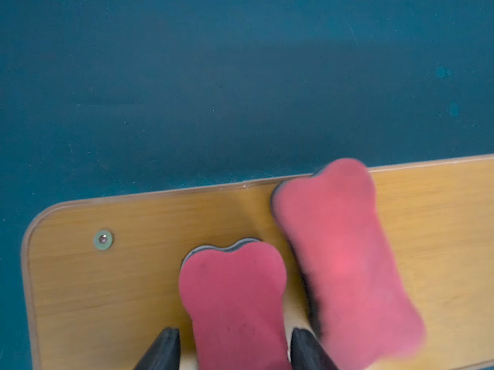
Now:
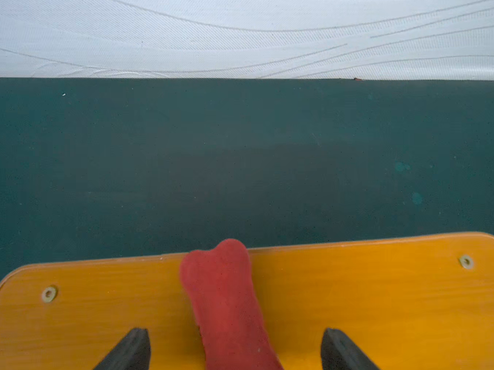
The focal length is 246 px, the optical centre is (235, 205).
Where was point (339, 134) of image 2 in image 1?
[381, 28]
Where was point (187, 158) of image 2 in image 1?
[199, 58]
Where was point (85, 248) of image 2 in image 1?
[88, 176]
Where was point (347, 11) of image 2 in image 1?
out of view
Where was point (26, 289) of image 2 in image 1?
[68, 235]
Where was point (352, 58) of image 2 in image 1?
out of view
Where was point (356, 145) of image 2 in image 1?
[399, 44]
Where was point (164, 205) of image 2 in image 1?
[177, 121]
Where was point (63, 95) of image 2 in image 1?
out of view
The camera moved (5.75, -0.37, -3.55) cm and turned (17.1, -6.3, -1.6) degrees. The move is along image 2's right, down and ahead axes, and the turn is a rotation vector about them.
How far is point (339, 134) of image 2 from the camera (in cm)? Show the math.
In image 1: (381, 28)
Lens distortion: small, but non-square pixels can throw off triangulation
Depth by eye ≈ 32.7 cm
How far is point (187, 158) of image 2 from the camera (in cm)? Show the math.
In image 1: (199, 58)
Lens distortion: small, but non-square pixels can throw off triangulation
Depth by eye ≈ 31.4 cm
